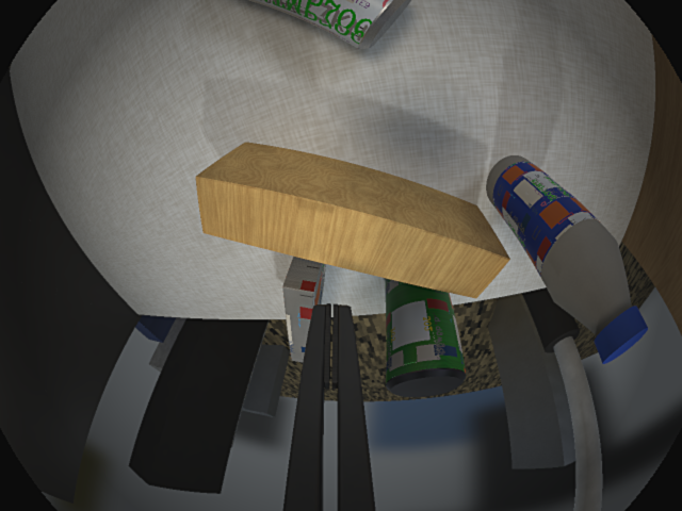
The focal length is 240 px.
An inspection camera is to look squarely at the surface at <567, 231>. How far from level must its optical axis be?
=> 1°
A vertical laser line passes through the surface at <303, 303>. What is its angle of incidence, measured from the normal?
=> 0°
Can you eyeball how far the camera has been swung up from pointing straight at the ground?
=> 42°
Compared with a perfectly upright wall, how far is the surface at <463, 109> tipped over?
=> 90°
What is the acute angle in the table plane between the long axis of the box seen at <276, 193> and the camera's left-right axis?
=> 13°
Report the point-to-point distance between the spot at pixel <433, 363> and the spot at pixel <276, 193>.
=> 148 millimeters
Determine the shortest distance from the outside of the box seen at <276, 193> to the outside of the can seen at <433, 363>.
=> 27 millimeters
